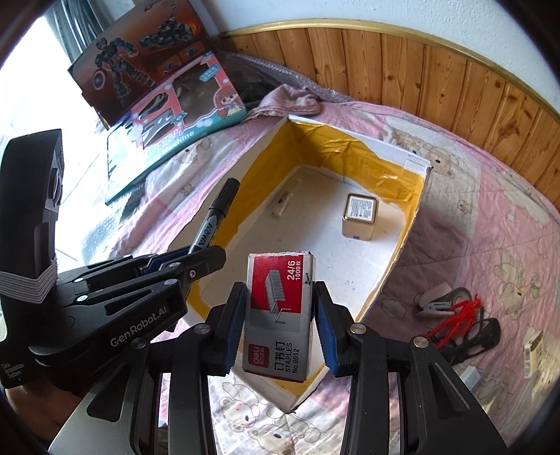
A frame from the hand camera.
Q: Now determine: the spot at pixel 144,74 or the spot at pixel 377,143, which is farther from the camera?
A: I think the spot at pixel 144,74.
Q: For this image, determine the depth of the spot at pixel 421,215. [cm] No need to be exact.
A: Its depth is about 30 centimetres.
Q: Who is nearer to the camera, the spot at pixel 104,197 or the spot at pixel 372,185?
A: The spot at pixel 372,185, by the look of it.
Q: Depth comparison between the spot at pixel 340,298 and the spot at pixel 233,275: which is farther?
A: The spot at pixel 233,275.
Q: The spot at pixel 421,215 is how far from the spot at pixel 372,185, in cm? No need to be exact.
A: About 10 centimetres apart.
